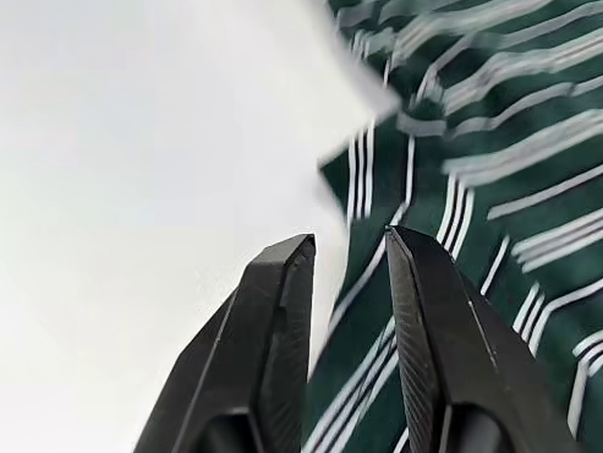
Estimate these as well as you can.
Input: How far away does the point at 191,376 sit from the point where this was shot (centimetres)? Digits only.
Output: 5.9
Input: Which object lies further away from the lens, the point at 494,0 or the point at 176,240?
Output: point at 494,0
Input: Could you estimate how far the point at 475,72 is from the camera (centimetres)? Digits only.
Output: 17.7
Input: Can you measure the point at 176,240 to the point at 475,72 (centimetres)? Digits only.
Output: 16.1
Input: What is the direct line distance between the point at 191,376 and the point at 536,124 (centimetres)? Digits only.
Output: 18.0
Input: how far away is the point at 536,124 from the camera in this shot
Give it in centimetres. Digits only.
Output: 16.6
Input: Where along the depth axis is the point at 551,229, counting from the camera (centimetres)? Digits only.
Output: 15.5
